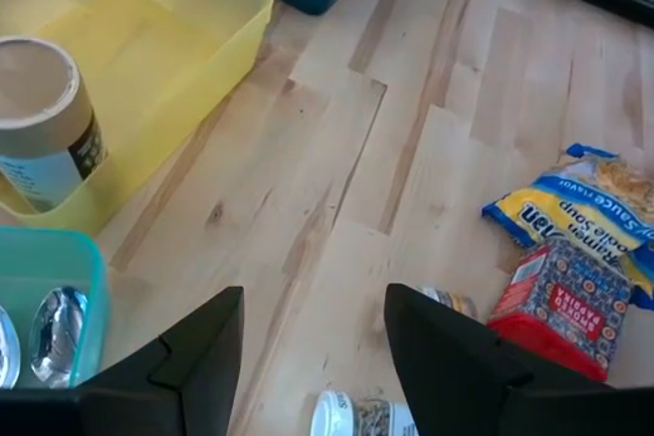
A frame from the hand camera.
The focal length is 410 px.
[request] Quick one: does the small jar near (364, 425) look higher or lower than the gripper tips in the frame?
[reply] lower
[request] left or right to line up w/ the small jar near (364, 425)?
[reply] right
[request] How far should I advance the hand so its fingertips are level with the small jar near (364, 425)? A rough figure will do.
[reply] roughly 0.07 meters
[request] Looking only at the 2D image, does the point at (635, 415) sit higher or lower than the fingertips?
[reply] lower
